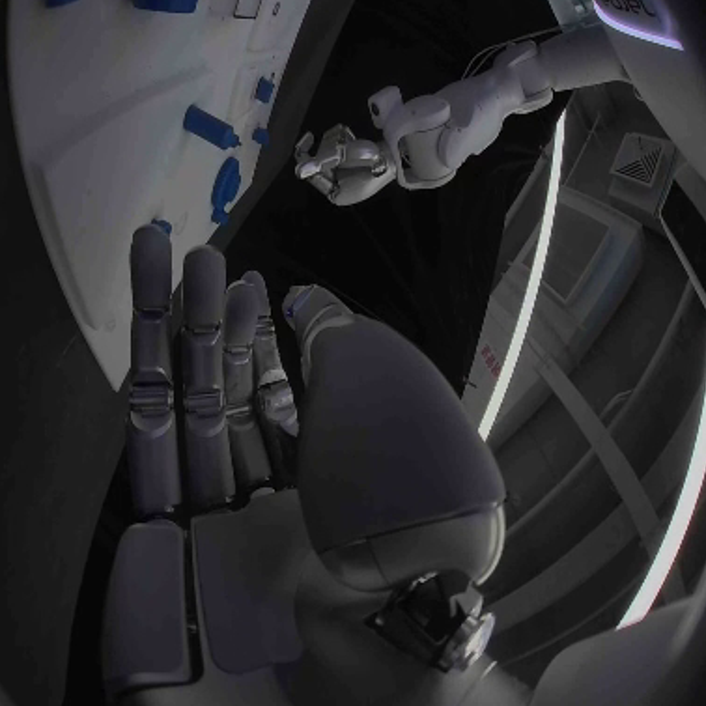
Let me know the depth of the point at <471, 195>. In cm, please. 98.1 centimetres
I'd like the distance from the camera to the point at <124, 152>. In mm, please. 81 millimetres
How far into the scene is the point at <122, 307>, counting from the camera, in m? 0.157 metres
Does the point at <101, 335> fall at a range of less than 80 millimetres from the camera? No
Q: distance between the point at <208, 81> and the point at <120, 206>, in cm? 10.4 centimetres
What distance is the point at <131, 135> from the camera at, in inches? 3.2 inches
